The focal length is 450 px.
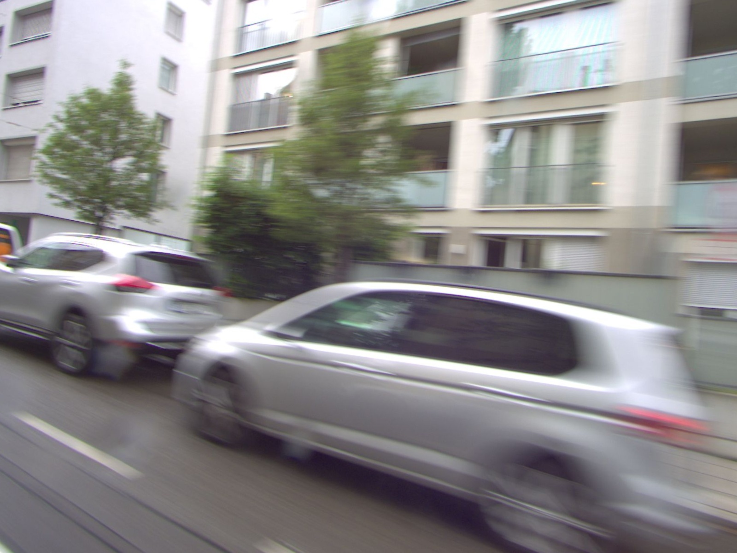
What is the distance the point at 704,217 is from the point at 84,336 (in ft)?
37.5

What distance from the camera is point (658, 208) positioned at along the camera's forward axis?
9.69m

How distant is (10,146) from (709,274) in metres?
27.1

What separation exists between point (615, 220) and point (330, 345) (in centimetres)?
878

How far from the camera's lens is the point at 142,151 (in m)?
14.0

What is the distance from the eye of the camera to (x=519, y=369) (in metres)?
2.97

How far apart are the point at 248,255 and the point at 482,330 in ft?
27.6

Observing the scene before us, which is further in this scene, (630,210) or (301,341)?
(630,210)

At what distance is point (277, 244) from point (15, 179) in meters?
17.1

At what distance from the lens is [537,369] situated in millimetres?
2855

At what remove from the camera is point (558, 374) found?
2881 millimetres

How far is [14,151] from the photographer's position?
71.3 ft

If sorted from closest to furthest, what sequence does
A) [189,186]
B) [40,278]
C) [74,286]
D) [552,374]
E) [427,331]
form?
[552,374], [427,331], [74,286], [40,278], [189,186]

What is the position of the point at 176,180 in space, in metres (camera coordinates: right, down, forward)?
(-10.33, -4.94, 25.25)

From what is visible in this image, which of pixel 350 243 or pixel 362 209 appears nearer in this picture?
pixel 362 209

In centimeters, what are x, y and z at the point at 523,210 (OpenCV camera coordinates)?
(387, -158, 1115)

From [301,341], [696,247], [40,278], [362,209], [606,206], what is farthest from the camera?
[606,206]

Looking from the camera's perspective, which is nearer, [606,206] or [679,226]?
[679,226]

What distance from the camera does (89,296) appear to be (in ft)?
18.7

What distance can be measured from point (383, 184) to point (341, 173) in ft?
2.66

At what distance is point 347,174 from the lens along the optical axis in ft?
27.5

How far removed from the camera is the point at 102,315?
5.54 metres

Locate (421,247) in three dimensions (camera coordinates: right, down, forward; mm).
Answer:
(1495, -778, 12757)
